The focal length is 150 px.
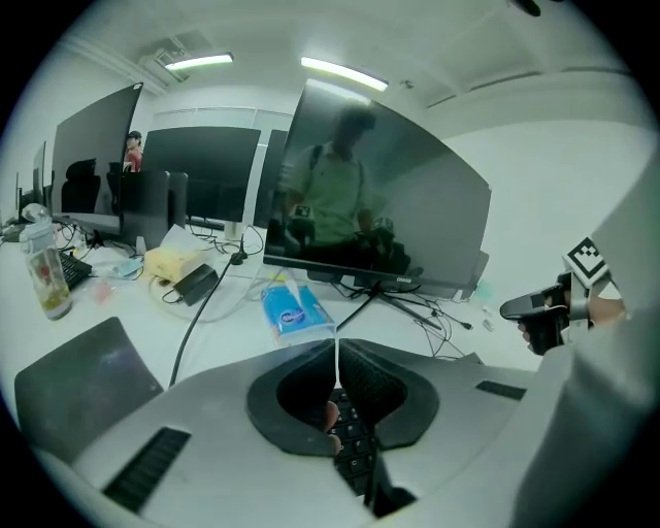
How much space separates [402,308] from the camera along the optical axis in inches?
16.00

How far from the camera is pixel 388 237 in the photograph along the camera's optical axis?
0.977ft

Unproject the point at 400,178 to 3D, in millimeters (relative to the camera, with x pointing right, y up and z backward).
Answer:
(134, 164, -269)

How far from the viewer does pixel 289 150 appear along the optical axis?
8.43 inches

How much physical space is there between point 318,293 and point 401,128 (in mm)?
425

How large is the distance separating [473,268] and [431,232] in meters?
0.264

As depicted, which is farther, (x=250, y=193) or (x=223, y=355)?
(x=250, y=193)

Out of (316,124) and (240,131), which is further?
(240,131)

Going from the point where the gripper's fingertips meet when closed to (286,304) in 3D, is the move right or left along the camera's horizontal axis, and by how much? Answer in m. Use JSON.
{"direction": "left", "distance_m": 0.085}

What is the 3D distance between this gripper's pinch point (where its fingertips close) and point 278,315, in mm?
150

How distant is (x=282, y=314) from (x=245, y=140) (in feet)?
1.993

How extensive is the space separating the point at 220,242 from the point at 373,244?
582 mm

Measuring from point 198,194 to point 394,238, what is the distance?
667mm

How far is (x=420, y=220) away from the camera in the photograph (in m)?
0.305

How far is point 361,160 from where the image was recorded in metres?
0.244

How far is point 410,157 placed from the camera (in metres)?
0.261

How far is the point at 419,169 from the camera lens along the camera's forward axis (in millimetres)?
272

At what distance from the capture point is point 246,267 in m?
0.425

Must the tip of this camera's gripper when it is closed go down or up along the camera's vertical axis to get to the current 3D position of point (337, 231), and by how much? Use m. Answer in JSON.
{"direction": "up", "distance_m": 0.108}

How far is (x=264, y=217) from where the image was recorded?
0.509 m

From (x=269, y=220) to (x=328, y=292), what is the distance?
0.249 m

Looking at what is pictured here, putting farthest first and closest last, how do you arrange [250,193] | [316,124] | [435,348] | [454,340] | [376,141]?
[250,193] > [454,340] > [435,348] > [376,141] > [316,124]

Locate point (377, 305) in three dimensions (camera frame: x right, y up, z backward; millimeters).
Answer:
(125, -118, -407)

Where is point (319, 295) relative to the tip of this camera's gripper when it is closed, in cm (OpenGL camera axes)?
(-4.2, -3.1, -28.2)

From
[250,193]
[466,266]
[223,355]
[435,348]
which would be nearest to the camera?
[223,355]

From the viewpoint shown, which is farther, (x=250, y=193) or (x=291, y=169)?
(x=250, y=193)

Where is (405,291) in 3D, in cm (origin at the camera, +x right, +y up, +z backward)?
(25.5, -10.0, -50.6)
